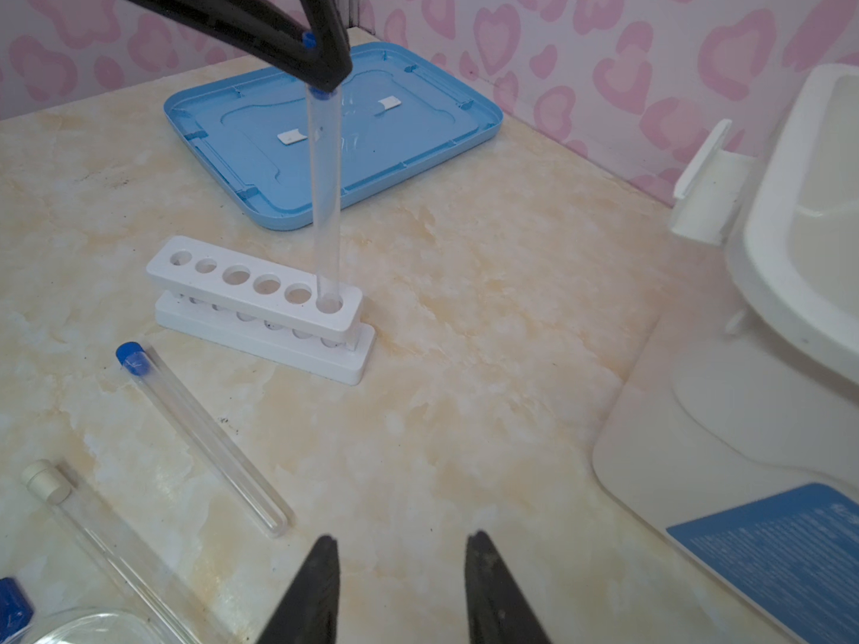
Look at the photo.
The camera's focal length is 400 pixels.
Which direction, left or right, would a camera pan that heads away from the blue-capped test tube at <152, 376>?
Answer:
right
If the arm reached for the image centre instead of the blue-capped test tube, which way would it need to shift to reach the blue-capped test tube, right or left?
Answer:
left
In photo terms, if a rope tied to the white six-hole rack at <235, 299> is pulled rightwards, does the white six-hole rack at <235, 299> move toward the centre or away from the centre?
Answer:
toward the centre
